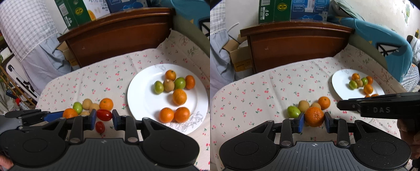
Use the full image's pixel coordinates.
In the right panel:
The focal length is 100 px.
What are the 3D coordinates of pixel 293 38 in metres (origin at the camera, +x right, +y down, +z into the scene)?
(-0.084, -0.203, 0.337)

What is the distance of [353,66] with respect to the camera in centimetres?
40.6

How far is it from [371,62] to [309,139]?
1.209 ft

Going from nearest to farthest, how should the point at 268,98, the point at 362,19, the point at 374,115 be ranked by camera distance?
the point at 374,115, the point at 268,98, the point at 362,19

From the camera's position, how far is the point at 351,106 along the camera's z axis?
14.8 centimetres

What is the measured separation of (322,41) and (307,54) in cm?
8.9

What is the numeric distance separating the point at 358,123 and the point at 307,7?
63.7 centimetres

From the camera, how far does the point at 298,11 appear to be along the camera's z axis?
0.450 meters

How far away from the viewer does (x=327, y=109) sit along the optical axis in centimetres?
24.3

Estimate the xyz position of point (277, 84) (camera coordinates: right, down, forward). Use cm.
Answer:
(-11.4, -1.8, 27.9)

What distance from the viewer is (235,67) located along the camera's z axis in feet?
1.311

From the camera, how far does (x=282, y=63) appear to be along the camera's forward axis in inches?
15.52

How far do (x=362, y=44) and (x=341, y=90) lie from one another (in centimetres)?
26.8

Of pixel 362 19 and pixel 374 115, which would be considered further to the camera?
pixel 362 19

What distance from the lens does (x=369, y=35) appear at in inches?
12.84

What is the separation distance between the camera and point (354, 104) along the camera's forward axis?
143 millimetres

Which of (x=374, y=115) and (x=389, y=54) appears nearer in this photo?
(x=374, y=115)

